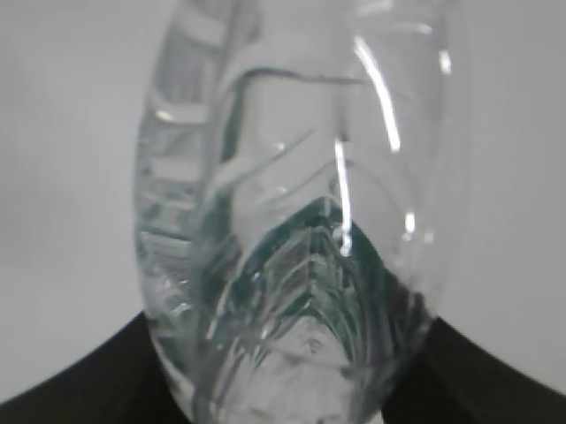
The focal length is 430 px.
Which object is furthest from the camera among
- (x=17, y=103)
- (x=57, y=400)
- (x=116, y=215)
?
(x=116, y=215)

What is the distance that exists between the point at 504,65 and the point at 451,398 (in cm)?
33.6

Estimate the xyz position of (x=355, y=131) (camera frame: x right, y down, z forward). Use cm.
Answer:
(5.6, -5.2, 34.8)

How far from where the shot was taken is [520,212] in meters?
0.354

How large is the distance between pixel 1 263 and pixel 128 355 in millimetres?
289

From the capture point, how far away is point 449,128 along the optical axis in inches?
13.88

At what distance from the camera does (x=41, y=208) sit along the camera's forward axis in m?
0.324

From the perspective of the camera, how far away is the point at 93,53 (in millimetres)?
321

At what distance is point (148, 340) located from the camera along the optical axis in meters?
0.082

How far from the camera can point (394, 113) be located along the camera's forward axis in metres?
0.354

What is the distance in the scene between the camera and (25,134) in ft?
0.961

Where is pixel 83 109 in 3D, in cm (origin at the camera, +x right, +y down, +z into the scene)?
(-15.2, -6.6, 33.0)

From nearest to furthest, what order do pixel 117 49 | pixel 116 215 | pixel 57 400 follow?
pixel 57 400, pixel 117 49, pixel 116 215

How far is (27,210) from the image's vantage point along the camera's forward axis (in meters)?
0.313

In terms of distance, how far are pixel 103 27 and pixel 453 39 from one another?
265 mm

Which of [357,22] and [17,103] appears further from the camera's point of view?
[357,22]

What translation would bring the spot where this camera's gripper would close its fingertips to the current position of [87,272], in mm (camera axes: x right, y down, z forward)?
(-177, 44, 274)

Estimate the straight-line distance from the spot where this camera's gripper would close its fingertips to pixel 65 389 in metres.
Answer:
0.064

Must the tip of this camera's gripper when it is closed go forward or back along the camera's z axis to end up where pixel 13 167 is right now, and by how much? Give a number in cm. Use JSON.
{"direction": "forward", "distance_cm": 17.2}

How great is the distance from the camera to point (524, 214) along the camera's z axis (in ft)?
1.159

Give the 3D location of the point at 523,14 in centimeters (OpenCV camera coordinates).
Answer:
(18.0, -13.7, 32.9)

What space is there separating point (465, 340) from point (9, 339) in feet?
1.198

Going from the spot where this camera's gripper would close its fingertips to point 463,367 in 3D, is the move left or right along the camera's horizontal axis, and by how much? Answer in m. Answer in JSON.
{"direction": "right", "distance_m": 0.031}

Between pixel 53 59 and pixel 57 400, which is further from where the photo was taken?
pixel 53 59

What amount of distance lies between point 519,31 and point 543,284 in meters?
0.203

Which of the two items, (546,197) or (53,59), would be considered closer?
(53,59)

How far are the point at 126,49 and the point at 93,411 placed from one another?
0.339 metres
